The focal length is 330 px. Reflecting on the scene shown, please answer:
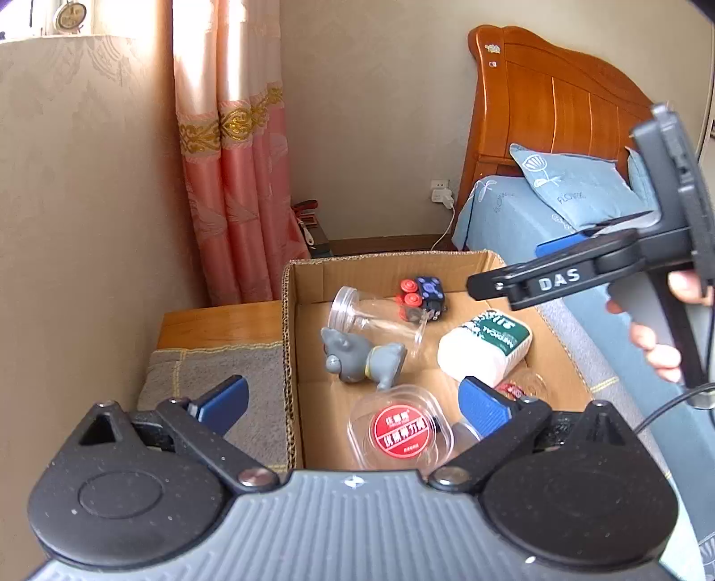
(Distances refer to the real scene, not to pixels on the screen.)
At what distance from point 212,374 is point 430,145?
1.22 meters

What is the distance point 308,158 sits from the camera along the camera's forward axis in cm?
115.4

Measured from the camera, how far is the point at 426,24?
34.18 inches

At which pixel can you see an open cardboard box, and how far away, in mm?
(290, 340), 279 mm

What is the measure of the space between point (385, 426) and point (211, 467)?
18.8cm

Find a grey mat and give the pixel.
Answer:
(214, 380)

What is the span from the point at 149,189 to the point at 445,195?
1196 millimetres

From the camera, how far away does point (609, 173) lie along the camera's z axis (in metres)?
1.08

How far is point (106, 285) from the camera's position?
26.8cm

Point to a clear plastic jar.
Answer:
[380, 320]

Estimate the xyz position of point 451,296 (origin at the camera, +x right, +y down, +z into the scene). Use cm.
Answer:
(12.4, -0.6, 41.4)

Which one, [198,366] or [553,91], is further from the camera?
[553,91]

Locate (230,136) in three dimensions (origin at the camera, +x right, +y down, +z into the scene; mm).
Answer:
(-190, -250, 442)

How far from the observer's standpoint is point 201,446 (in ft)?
0.23

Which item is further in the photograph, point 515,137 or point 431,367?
point 515,137

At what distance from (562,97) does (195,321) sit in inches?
59.24

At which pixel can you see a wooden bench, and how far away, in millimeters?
(214,322), 376 millimeters

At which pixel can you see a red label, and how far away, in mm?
(402, 431), 231 mm

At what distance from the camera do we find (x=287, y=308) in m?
0.29

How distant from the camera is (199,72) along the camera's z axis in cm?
35.3

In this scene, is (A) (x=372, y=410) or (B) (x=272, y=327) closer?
(A) (x=372, y=410)

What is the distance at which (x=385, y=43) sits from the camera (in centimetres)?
90.7
